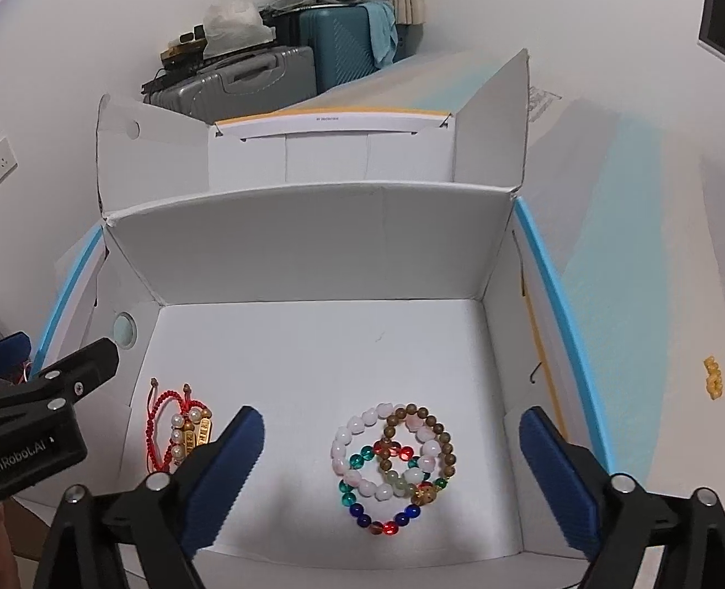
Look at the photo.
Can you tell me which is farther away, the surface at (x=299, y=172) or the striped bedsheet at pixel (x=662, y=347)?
surface at (x=299, y=172)
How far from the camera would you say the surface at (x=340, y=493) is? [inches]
8.0
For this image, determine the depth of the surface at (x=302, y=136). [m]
0.417
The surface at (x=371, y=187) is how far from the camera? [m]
0.218
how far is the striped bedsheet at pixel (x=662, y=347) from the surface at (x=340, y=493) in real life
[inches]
13.9
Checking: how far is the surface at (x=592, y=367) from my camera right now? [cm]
24.9
